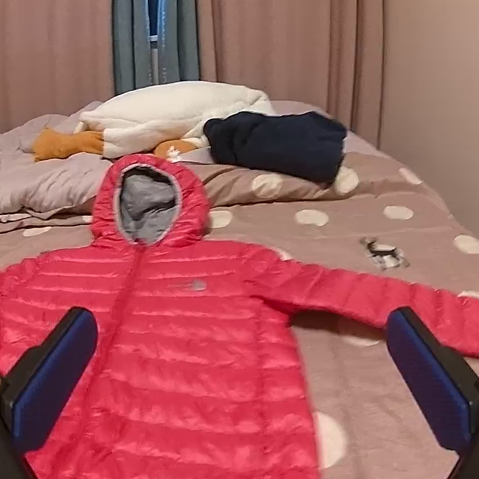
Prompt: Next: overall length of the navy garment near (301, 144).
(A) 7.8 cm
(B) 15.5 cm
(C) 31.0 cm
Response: C

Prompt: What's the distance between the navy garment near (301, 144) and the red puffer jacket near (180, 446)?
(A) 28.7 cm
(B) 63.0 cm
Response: B

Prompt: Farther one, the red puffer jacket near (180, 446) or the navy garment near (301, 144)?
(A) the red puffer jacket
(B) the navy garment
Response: B

